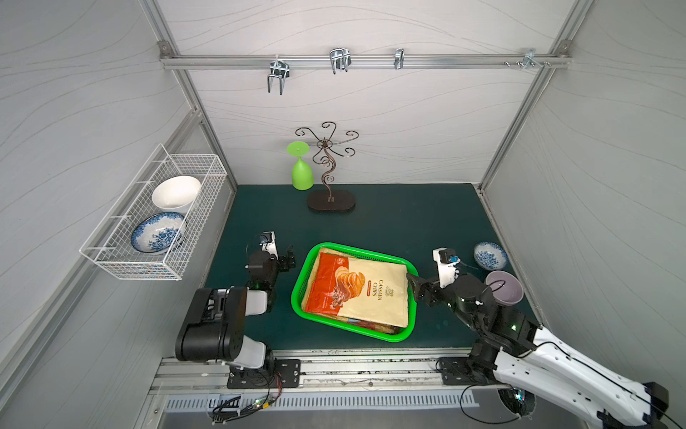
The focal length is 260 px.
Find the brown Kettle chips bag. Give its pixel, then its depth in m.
(378, 327), 0.788 m
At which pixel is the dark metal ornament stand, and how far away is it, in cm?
(319, 201), 117.1 cm
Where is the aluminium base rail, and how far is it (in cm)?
(372, 378), 74.3 cm
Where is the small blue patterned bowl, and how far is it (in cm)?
(491, 256), 99.3 cm
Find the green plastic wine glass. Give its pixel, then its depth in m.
(304, 181), 0.988 m
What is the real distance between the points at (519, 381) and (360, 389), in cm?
39.8
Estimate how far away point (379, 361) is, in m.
0.782
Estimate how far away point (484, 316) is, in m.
0.528
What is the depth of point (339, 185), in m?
1.123
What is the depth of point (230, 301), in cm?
48.3
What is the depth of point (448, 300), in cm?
61.8
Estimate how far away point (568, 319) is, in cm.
81.0
